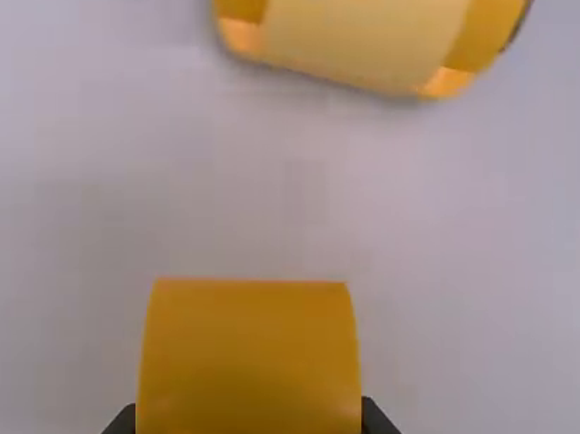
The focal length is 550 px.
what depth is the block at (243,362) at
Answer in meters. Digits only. 0.075
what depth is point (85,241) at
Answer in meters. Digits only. 0.131
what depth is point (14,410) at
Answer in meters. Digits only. 0.134
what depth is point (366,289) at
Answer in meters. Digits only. 0.136
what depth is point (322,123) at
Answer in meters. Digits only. 0.131
